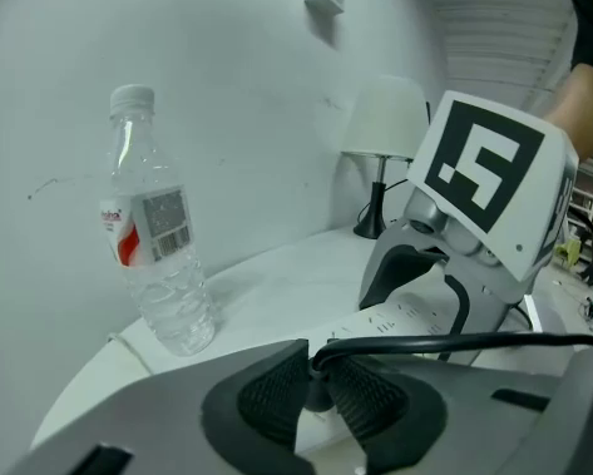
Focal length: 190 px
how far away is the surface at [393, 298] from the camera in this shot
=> 0.194 meters
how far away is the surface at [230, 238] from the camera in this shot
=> 0.321 meters
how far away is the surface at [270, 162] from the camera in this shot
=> 0.337 meters
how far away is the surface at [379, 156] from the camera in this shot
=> 0.354 meters
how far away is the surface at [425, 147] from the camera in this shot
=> 0.092 meters
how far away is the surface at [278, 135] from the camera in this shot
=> 0.332 meters
